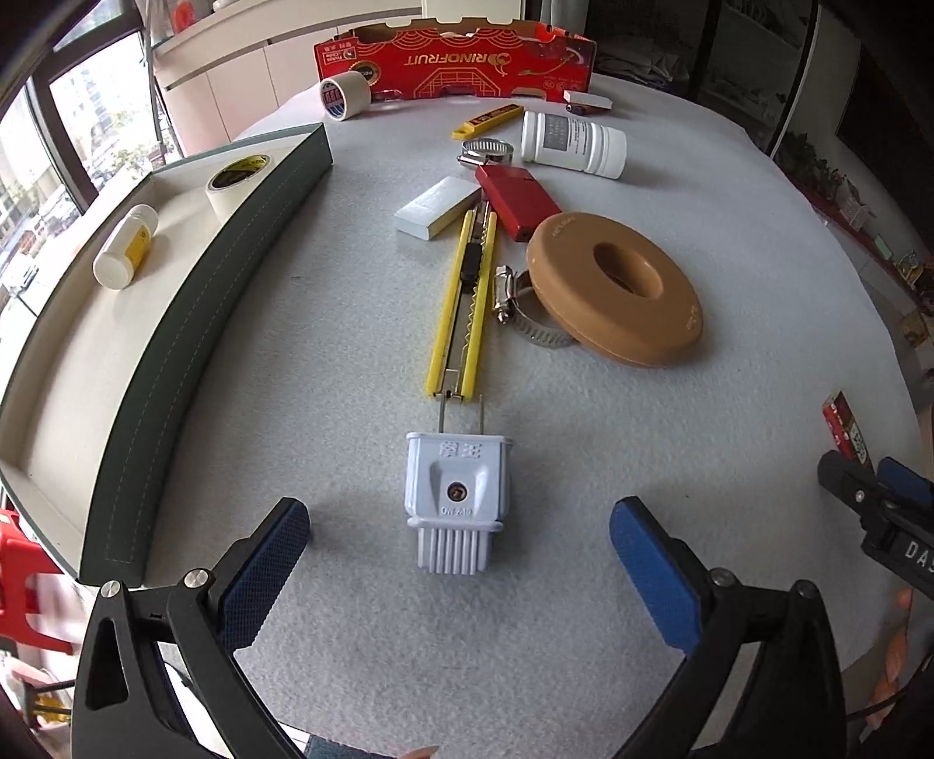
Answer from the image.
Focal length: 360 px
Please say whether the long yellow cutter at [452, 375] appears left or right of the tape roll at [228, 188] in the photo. Right
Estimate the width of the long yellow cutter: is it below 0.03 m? Yep
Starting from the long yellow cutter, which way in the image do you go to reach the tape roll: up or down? Up
